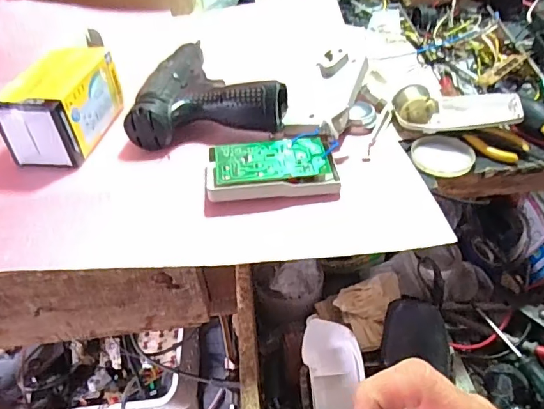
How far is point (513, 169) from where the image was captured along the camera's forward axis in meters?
0.408

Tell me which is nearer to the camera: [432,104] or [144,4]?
[432,104]

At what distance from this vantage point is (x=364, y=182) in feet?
1.313

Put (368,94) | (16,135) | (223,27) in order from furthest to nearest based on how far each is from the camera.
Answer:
1. (223,27)
2. (368,94)
3. (16,135)

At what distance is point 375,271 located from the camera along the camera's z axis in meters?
0.518

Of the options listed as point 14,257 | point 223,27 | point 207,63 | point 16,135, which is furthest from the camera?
point 223,27

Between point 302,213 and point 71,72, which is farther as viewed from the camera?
point 71,72

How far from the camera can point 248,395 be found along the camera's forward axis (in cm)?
35.9

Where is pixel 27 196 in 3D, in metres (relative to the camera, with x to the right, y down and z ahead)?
(-0.218, -0.007, 0.398)

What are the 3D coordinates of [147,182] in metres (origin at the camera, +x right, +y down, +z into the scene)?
(-0.113, -0.020, 0.406)

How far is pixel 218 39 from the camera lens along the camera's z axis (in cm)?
59.0

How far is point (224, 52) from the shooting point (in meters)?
0.560

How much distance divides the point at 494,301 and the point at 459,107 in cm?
21.1

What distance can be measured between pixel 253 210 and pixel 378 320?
0.177m

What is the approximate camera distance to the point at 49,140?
0.398m

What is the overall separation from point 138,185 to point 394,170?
23.2 centimetres

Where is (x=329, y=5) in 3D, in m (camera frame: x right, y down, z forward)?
(0.076, -0.266, 0.598)

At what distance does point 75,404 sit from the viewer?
822mm

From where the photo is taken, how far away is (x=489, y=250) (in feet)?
1.701

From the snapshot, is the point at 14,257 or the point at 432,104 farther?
the point at 432,104

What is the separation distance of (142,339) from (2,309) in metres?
0.402

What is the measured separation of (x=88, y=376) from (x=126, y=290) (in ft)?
1.540

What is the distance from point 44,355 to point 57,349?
0.025 m
